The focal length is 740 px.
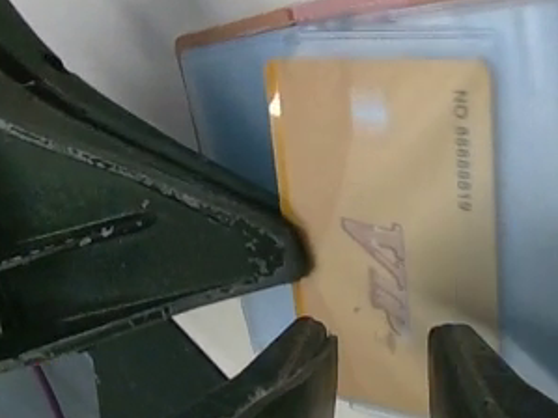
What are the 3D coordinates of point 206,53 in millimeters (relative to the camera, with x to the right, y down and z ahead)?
(-19, -43, 209)

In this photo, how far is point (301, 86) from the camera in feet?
0.55

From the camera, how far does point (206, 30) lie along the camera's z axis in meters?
0.21

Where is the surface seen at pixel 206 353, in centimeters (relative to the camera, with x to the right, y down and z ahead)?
(-2.7, 5.6, 28.7)

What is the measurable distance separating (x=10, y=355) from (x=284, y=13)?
0.10 meters

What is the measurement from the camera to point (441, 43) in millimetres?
140

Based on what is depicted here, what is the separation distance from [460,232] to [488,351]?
38 mm

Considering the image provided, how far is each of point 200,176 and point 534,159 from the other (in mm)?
78

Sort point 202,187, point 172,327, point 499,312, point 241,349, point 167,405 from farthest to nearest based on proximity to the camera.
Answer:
point 167,405
point 172,327
point 241,349
point 202,187
point 499,312

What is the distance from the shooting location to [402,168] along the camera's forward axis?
0.15 metres

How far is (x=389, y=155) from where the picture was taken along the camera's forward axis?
154 mm

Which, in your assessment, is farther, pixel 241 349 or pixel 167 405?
pixel 167 405

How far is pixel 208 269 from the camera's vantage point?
0.17 meters

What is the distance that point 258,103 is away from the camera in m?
0.19

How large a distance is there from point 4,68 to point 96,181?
0.04 meters

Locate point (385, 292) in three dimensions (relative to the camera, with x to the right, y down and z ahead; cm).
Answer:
(2.5, 1.9, 16.7)

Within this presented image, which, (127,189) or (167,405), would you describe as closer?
(127,189)

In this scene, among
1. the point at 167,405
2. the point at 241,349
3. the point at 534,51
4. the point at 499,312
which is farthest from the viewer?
the point at 167,405

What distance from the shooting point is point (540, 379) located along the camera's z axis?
0.14 metres

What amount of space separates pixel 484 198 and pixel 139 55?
147mm

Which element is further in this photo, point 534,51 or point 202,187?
point 202,187

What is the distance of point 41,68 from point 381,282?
0.10 meters

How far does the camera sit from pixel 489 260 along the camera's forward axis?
0.14 m
